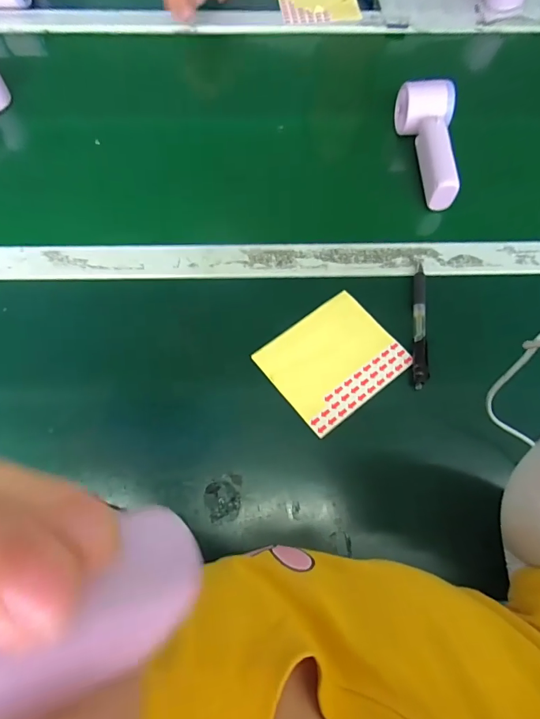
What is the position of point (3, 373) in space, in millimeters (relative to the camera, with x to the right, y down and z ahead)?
(-442, 23, 671)

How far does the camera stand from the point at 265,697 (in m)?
0.177

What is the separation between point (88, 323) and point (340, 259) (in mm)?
500

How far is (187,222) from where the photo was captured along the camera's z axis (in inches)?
24.75

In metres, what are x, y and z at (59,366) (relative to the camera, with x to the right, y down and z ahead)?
(-0.373, 0.013, 0.718)

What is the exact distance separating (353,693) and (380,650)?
24 millimetres

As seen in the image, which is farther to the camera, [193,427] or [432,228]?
[193,427]

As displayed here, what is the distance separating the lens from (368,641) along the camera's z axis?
0.204 m

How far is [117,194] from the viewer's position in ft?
1.927

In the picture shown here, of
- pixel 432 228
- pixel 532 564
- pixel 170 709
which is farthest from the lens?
pixel 432 228

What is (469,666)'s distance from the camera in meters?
0.184

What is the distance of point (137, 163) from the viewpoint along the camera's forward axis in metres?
0.586

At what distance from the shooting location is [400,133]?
51.1 centimetres

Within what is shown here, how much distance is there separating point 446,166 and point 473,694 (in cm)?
45.4

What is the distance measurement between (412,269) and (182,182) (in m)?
0.382

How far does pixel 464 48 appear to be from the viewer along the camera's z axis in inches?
27.83

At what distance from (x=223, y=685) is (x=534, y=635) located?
16.1cm

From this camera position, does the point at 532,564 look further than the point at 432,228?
No

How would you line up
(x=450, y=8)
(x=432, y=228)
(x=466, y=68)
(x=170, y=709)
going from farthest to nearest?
(x=466, y=68)
(x=450, y=8)
(x=432, y=228)
(x=170, y=709)

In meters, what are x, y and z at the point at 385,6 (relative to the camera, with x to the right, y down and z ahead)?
(0.178, -0.549, 0.626)

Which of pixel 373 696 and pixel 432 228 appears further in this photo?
pixel 432 228

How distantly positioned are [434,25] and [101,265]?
2.046 feet

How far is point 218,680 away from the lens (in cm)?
18.2
